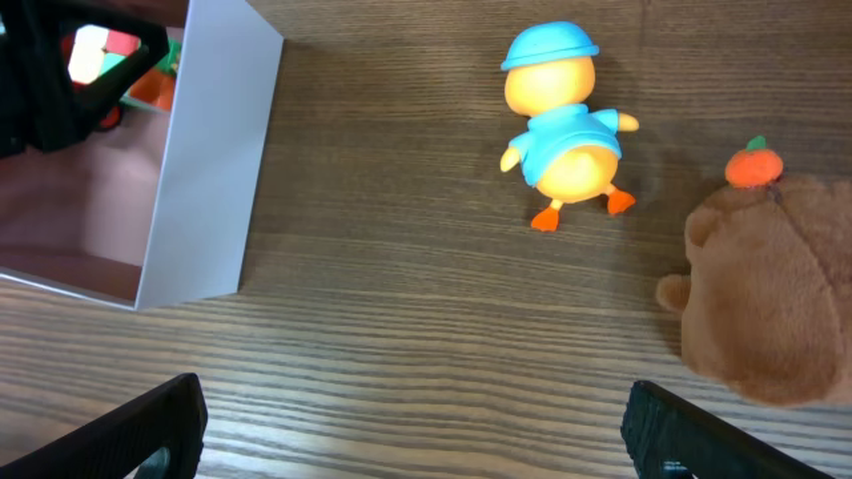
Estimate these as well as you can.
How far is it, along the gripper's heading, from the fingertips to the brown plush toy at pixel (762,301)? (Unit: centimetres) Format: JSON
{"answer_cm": 9.3}

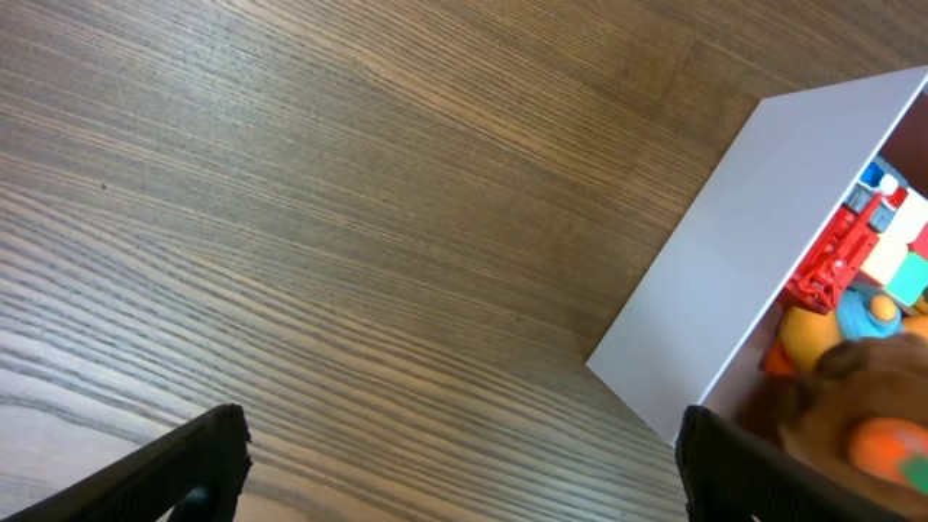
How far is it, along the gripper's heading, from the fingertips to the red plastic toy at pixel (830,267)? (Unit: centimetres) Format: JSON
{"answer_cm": 12.9}

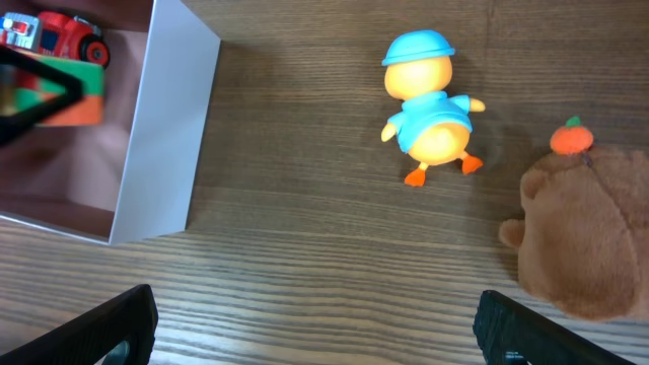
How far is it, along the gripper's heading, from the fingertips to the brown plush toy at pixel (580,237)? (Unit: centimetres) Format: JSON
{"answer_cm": 9.3}

